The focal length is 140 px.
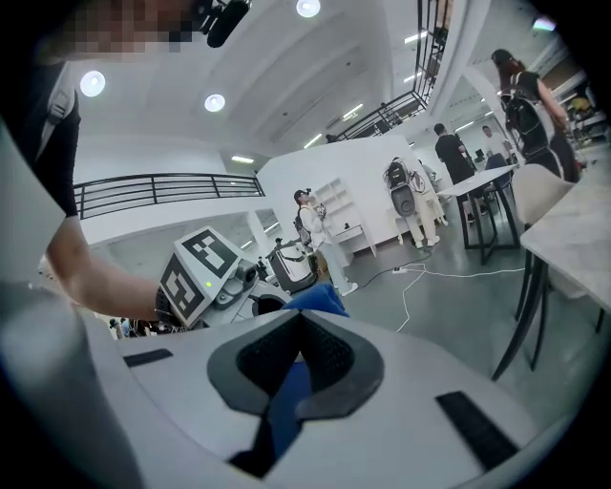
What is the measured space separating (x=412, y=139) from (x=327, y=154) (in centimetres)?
330.6

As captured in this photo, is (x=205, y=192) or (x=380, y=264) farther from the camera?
(x=205, y=192)

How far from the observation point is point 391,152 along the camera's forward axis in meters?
2.645

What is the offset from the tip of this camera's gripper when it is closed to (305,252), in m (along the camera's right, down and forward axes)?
(0.053, 0.250, 3.533)

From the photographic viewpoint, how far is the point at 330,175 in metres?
3.426

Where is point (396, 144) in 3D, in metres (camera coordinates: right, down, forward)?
(2.100, -2.159, 2.548)

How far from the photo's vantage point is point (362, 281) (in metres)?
2.140

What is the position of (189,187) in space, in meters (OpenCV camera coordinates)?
(-2.764, -1.290, 2.856)

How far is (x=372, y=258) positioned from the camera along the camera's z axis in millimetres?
2854

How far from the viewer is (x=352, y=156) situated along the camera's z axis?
10.074 ft

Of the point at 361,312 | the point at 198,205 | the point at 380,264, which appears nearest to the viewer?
the point at 361,312

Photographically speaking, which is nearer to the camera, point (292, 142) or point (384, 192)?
point (384, 192)

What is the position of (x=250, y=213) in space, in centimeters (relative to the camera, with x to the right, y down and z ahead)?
(-153.6, -79.6, 403.4)

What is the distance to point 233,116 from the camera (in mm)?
4184

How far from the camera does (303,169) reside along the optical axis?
149.07 inches

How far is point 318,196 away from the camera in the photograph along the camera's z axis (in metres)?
3.645

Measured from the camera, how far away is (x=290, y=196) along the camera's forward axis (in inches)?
165.12

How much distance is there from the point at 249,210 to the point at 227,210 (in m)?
0.708

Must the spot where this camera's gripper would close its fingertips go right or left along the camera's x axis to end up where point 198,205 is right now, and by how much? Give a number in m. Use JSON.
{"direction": "left", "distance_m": 2.359}

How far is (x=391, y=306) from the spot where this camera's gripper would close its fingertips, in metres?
1.555

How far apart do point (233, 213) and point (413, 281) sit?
394.4 cm

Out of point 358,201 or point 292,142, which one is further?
point 292,142

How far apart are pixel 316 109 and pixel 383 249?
682.7cm

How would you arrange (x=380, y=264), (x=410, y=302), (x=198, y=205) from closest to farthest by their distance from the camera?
(x=410, y=302)
(x=380, y=264)
(x=198, y=205)

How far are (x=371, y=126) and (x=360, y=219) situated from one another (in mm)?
3653

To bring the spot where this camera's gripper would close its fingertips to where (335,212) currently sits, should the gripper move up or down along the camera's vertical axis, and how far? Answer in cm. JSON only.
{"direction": "up", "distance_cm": 75.8}

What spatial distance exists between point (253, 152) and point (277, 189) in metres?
2.535
